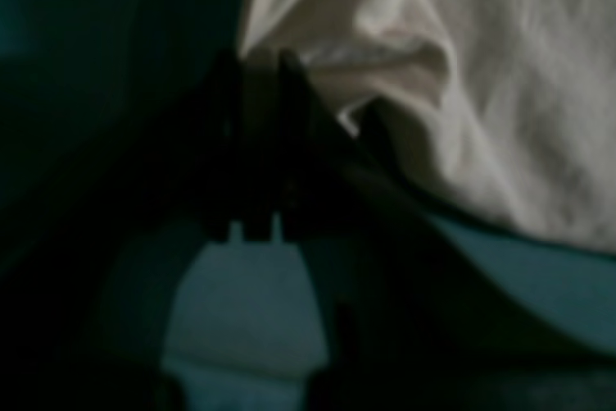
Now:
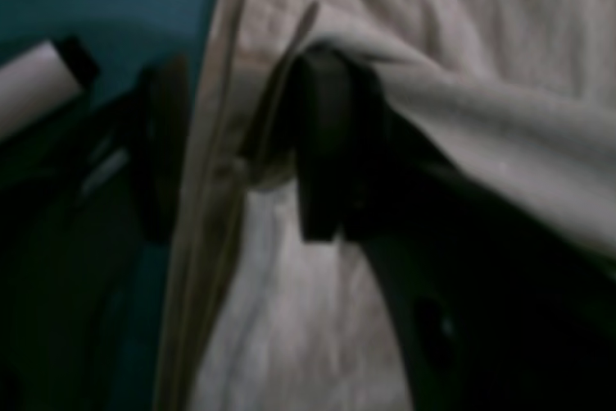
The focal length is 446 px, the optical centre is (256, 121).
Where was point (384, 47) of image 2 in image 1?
out of view
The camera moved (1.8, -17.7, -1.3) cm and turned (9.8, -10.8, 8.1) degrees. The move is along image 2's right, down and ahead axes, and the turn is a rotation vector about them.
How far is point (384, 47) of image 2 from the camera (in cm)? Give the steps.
Same point in image 1: out of view, so can't triangulate
Depth ~ 14.1 cm
